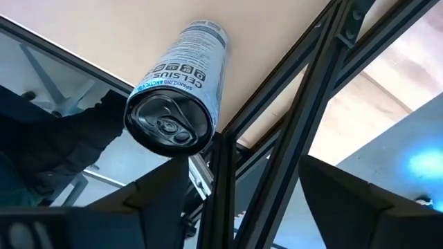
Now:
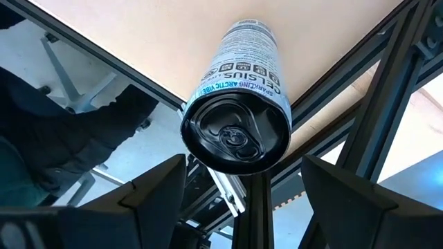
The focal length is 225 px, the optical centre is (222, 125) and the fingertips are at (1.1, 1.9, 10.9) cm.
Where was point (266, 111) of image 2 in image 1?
[189, 103]
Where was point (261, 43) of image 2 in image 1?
[200, 44]
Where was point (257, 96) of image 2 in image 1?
[178, 91]
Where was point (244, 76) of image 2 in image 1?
[169, 75]
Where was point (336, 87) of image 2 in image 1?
[282, 81]
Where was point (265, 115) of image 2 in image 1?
[189, 106]
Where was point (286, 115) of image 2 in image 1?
[205, 105]
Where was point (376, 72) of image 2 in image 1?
[309, 64]
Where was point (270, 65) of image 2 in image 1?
[200, 63]
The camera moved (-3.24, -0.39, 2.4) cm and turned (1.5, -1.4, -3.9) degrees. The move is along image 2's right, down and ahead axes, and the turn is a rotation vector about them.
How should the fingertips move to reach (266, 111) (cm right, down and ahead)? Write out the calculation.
Same point in image 1: (189, 103)
Lens distortion: small
Corrected for the turn = (189, 103) rotated by (-1.5, 1.4, 3.9) degrees = (196, 107)
Shift in x = 196 − 266 = -70 px
Pixels from centre = 196 − 222 = -26 px
Depth = (focal length × move right − pixels from centre × move ahead) ÷ shift = (225 × (-3.24) − (-26) × 2.4) ÷ (-70) = (-729 − (-62.4)) ÷ (-70) = -666.6 ÷ (-70) = 9.5 cm
Right of the camera = (x − centre x) × depth ÷ focal length = (266 − 222) × 9.5 ÷ 225 = 1.9 cm
Down from the camera = (y − centre y) × depth ÷ focal length = (111 − 125) × 9.5 ÷ 225 = -0.6 cm
From the fingertips = (right, down, depth) − fingertips = (1.9, -0.6, 9.5) − (1.1, 1.9, 10.9) = (0.8, -2.5, -1.4) cm
Between the fingers? no
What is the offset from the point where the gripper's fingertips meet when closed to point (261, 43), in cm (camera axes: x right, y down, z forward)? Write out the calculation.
Same point in image 1: (200, 44)
Lens distortion: small
Corrected for the turn = (200, 44) rotated by (-1.5, 1.4, 3.9) degrees = (211, 50)
Shift in x = 211 − 261 = -50 px
Pixels from centre = 211 − 222 = -11 px
Depth = (focal length × move right − pixels from centre × move ahead) ÷ shift = (225 × (-3.24) − (-11) × 2.4) ÷ (-50) = (-729 − (-26.4)) ÷ (-50) = -702.6 ÷ (-50) = 14.1 cm
Right of the camera = (x − centre x) × depth ÷ focal length = (261 − 222) × 14.1 ÷ 225 = 2.4 cm
Down from the camera = (y − centre y) × depth ÷ focal length = (43 − 125) × 14.1 ÷ 225 = -5.1 cm
From the fingertips = (right, down, depth) − fingertips = (2.4, -5.1, 14.1) − (1.1, 1.9, 10.9) = (1.3, -7.0, 3.2) cm
Between the fingers? no
